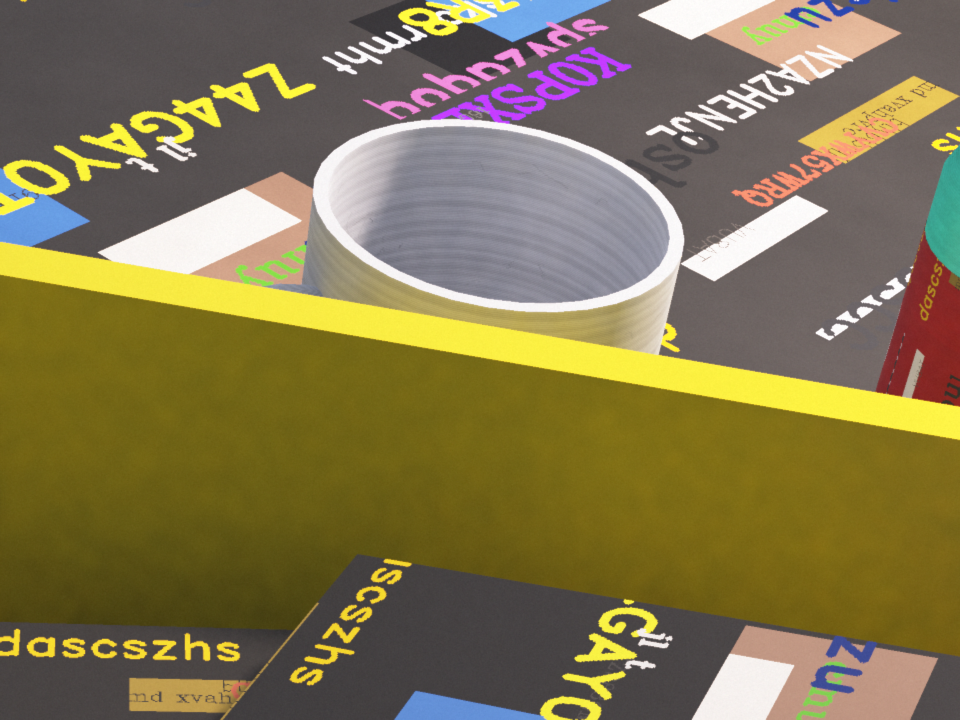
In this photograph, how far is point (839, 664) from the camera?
0.339m

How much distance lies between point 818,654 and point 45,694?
0.414 ft

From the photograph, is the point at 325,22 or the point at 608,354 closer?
the point at 608,354

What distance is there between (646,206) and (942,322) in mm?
75

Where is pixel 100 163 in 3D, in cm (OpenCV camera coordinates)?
(-11.4, -5.9, 67.0)

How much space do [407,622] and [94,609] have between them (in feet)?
0.303

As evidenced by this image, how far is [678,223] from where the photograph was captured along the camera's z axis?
47.7cm

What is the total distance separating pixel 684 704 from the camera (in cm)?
33.6

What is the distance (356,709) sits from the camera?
0.346 metres

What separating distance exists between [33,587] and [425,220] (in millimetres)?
133

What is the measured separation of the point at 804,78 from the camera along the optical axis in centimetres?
79.5

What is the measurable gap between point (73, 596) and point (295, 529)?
0.048 metres

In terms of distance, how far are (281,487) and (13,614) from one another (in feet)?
0.209

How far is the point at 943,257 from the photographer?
1.651ft

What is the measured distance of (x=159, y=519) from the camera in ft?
1.371

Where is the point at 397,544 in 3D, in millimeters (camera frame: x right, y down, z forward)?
(-15, 34, 416)

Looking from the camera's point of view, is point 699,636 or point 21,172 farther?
point 21,172

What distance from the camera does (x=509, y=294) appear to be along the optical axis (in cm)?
52.4

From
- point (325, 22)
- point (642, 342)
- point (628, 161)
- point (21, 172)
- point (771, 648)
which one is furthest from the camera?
point (325, 22)

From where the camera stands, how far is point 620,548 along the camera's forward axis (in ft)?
1.354

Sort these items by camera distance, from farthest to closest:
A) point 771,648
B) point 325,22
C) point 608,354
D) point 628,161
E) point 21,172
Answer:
point 325,22, point 628,161, point 21,172, point 608,354, point 771,648

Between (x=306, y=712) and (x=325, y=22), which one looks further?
(x=325, y=22)

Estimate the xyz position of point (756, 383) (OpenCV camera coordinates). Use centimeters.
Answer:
(4.9, 0.4, 39.9)
